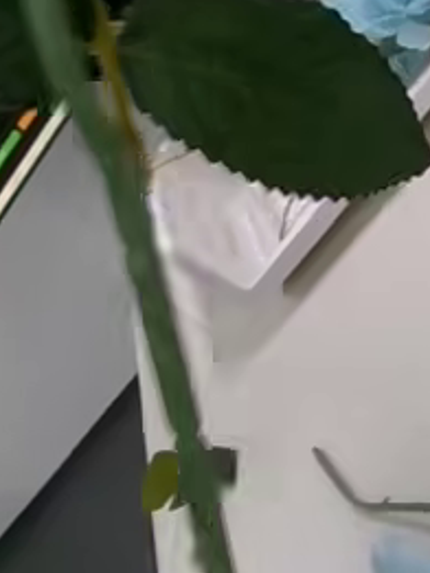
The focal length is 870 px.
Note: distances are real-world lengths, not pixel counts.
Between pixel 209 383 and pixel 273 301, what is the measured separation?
0.328 ft

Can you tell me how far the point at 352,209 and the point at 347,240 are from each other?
36mm

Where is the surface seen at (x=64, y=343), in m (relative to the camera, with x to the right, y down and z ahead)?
(-0.499, 0.184, 2.856)

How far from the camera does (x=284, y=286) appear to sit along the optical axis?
810 mm

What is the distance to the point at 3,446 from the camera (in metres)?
3.016

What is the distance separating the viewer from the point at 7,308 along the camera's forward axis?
2.741 meters

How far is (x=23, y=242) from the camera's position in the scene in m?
2.635

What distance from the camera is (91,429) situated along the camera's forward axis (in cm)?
309.4

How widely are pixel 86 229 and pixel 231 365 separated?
190.6 cm

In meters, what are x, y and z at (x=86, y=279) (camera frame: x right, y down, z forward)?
(-0.412, -0.025, 2.750)

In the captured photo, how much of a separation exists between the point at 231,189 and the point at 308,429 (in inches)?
15.66

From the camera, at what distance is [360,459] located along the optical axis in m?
0.594

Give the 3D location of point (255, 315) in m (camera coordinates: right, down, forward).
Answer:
(0.038, 0.026, 0.832)

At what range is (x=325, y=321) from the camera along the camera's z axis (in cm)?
72.3

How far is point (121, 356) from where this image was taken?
2930mm

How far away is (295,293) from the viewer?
79.0 centimetres

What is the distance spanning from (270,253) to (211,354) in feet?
0.381
